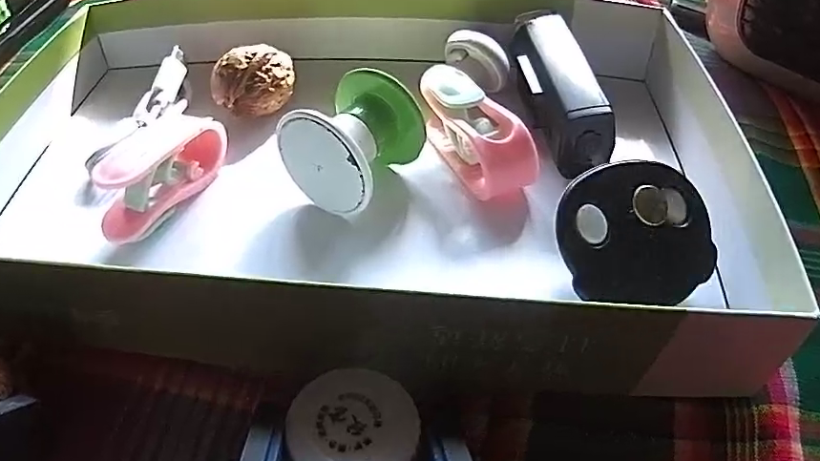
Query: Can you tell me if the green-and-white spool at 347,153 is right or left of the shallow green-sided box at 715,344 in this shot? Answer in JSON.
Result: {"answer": "left"}
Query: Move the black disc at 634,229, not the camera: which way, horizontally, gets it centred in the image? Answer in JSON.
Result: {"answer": "left"}
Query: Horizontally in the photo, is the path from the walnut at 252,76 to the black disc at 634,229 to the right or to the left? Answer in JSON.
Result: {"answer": "right"}
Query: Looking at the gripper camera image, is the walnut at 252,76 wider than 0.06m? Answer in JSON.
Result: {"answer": false}
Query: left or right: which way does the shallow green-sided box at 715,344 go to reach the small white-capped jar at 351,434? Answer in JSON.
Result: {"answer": "left"}
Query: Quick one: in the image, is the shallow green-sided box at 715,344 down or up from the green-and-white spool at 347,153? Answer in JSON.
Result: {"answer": "down"}
